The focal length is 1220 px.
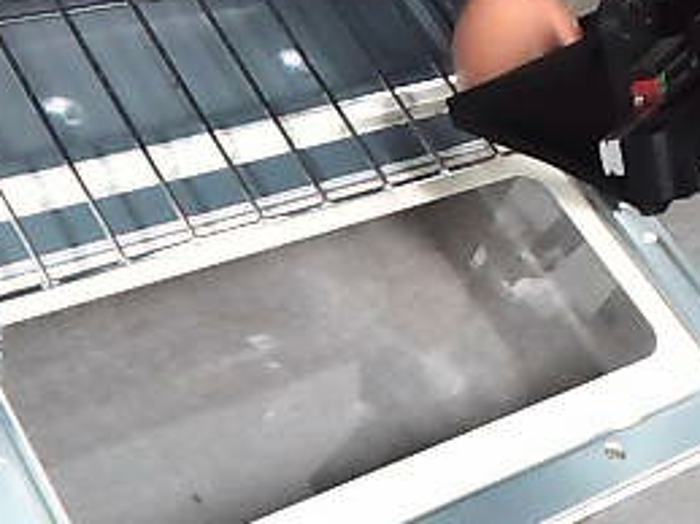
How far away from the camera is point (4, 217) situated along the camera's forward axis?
1.273 feet

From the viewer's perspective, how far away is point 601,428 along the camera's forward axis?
0.431 metres

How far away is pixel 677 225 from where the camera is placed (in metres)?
0.545

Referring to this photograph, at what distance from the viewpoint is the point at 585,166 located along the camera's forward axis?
1.386 ft

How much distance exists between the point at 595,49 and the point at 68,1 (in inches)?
8.35

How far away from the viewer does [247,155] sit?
43.2cm

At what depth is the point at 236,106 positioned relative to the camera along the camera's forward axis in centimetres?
48.6

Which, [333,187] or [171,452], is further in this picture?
[333,187]

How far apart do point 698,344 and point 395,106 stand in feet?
0.501

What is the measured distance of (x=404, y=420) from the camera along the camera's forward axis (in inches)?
17.32

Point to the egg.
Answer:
(514, 25)

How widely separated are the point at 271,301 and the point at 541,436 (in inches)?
4.39

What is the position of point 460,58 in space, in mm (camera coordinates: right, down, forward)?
(40, -73, 456)

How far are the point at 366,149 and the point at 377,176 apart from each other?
1.4 cm

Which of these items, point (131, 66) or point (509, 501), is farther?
point (131, 66)

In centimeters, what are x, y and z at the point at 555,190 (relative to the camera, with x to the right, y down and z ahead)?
(8.8, -3.0, 53.3)

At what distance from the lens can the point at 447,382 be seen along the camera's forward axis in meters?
0.456

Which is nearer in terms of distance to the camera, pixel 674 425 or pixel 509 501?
pixel 509 501
